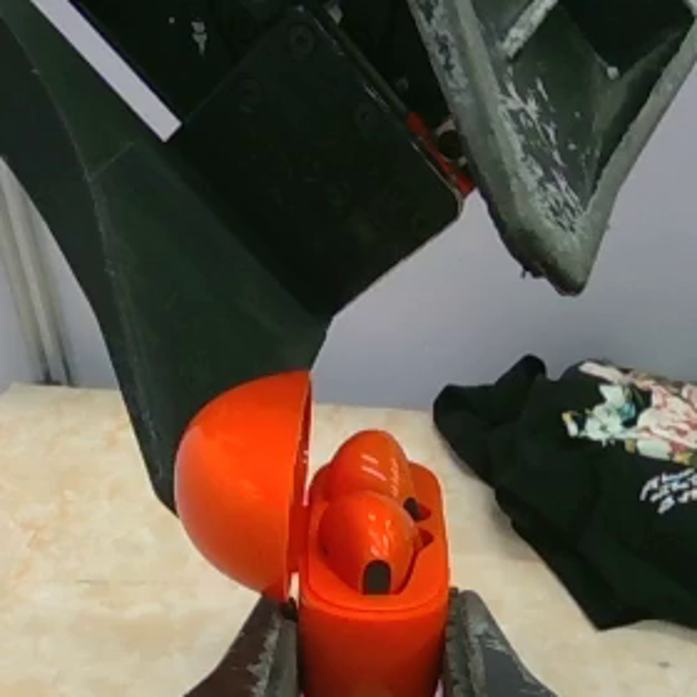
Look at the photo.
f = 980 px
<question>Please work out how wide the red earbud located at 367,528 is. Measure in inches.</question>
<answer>roughly 0.5 inches</answer>
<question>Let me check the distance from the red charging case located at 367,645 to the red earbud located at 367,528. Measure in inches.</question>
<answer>roughly 0.6 inches</answer>
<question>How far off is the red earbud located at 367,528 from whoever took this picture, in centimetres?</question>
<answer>roughly 12.6 centimetres</answer>
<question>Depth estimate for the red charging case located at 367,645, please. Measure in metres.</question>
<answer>roughly 0.120 metres</answer>
